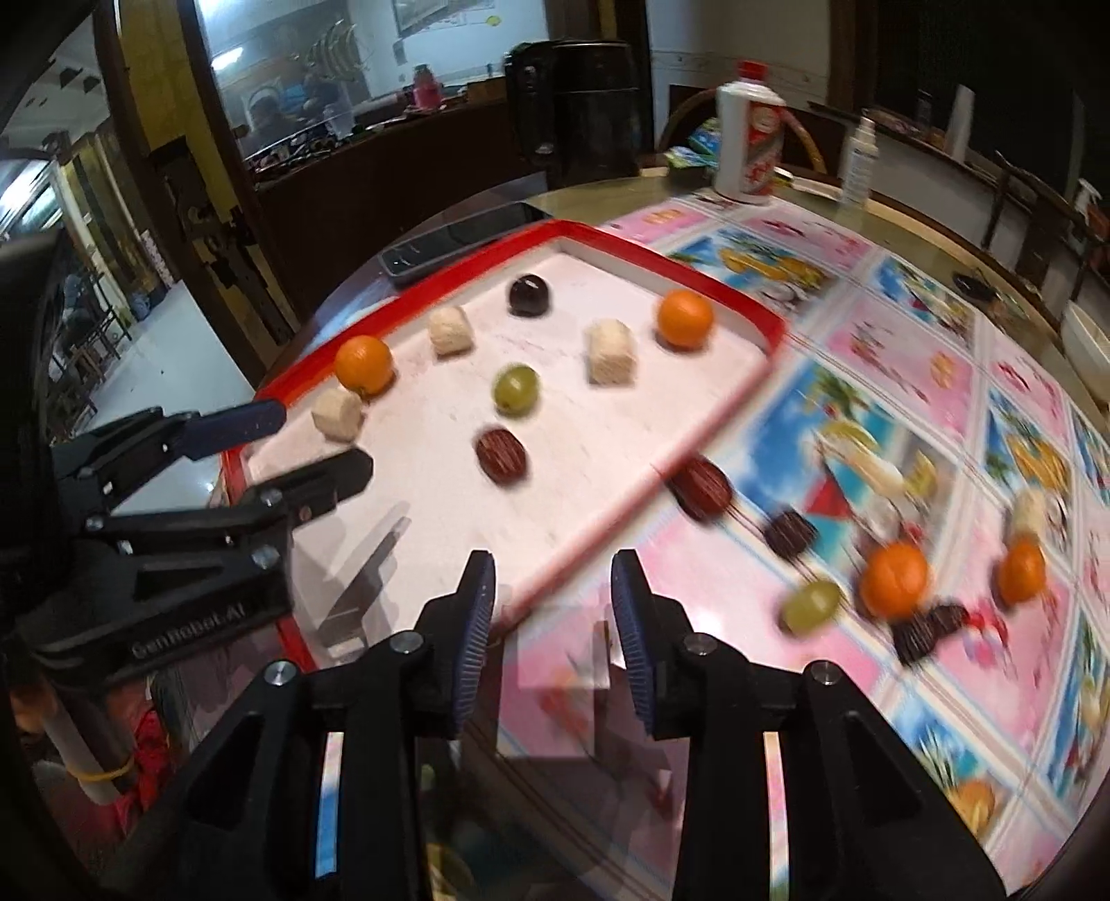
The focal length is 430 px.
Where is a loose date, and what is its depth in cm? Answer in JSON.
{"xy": [703, 489], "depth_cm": 17.3}
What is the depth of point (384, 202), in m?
1.019
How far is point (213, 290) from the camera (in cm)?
87.2
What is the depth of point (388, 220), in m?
1.062
